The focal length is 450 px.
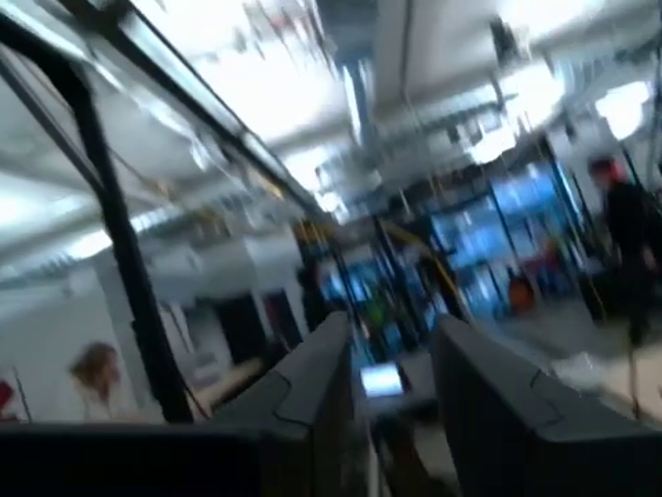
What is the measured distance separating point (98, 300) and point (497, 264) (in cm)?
431.8

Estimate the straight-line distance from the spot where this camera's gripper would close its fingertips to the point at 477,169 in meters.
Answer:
5.486

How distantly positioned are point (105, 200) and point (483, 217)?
15.936 feet

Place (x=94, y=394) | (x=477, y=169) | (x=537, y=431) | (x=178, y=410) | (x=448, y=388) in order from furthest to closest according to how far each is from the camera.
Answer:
1. (x=477, y=169)
2. (x=94, y=394)
3. (x=178, y=410)
4. (x=448, y=388)
5. (x=537, y=431)

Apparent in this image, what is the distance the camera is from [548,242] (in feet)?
16.002

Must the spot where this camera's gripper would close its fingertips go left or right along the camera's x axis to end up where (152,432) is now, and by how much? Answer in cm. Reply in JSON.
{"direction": "left", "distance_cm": 2.9}

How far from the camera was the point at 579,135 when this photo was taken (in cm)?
480.6

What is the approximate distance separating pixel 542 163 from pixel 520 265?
118.9cm

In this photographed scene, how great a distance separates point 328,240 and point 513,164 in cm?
231.4

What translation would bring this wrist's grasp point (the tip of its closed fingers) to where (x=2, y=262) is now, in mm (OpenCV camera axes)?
(-3191, 122, 4308)

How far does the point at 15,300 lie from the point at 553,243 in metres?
5.683

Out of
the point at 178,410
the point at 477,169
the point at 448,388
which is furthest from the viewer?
the point at 477,169

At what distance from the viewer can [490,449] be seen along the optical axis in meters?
0.070

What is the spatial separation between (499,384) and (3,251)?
17.898 feet

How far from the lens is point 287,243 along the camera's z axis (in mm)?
5139

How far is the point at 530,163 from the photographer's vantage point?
16.507ft

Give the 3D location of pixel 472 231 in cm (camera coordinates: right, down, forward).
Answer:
(165.4, -20.0, 515.8)

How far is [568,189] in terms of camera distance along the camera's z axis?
4821 mm

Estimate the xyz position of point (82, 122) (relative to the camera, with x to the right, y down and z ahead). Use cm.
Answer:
(-43.9, -22.3, 80.4)

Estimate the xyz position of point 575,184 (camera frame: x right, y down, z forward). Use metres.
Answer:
(2.699, -0.706, 4.797)

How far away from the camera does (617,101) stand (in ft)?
15.348

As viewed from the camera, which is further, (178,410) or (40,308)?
(40,308)

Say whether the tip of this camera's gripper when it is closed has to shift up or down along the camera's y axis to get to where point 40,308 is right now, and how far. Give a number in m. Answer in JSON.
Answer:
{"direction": "down", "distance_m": 0.588}

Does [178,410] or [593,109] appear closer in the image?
[178,410]

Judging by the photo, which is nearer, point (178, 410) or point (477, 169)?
point (178, 410)

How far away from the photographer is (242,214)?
17.179 feet

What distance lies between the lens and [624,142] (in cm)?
463.6
